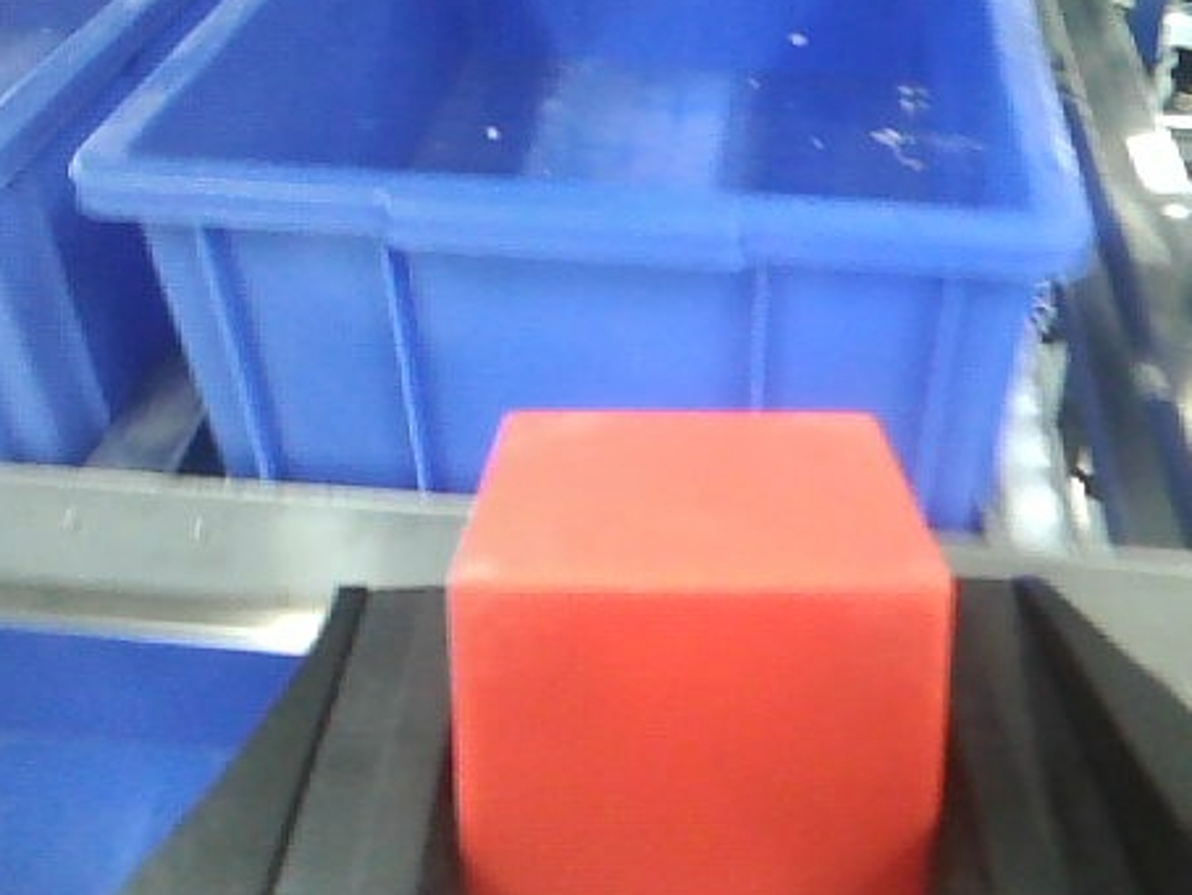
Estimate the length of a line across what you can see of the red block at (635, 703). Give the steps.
Physical span ≈ 3.2 cm
Edges: (455, 703), (946, 703)
Apparent span = 946 - 455 = 491 px
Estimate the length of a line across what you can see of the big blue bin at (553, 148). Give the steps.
Physical span ≈ 36.4 cm
Edges: (112, 118), (1079, 185)
Apparent span = sqrt((1079 - 112)^2 + (185 - 118)^2) = 969 px
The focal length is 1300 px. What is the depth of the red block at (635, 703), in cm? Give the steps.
Distance = focal length * physical span / apparent span = 1300 * 3.2 / 491 = 8.5 cm
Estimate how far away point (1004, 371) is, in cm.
49.6
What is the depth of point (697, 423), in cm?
10.9
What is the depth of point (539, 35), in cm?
89.6
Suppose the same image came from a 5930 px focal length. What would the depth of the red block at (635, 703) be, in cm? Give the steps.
Distance = focal length * physical span / apparent span = 5930 * 3.2 / 491 = 38.6 cm
